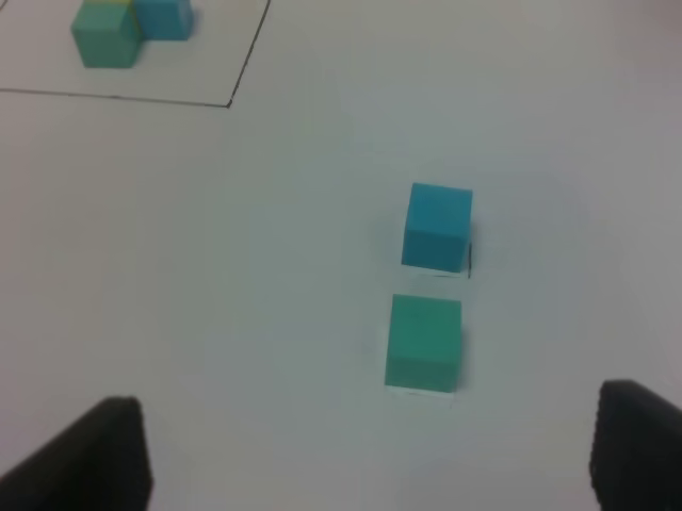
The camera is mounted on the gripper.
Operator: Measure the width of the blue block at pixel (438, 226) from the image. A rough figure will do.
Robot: approximately 0.04 m
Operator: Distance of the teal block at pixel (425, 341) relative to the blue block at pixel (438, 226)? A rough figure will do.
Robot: approximately 0.08 m
